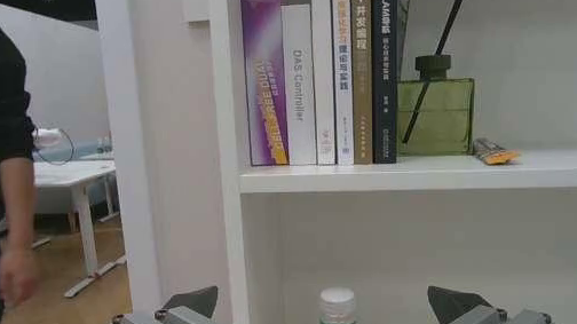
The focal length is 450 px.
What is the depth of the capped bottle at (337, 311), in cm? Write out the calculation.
Actual span ≈ 3.8 cm
Opposite edges: (319, 311), (354, 311)
Span in pixels = 354 - 319 = 35 px
Distance = focal length · actual span / span in pixels = 450 · 3.8 / 35 = 48.9 cm
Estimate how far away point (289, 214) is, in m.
0.70
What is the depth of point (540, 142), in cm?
62.9
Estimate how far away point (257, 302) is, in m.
0.53
